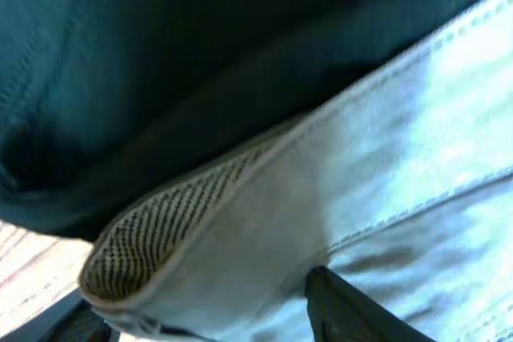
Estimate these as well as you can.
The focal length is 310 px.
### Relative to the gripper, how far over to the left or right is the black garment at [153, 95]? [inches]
Estimate: 0.6 in left.

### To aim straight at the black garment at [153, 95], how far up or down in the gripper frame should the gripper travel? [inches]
About 2.2 in up.

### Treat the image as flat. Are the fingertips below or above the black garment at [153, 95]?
The fingertips appear below the black garment at [153, 95] in the image.

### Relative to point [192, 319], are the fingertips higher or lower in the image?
In the image, the fingertips appear higher than point [192, 319].

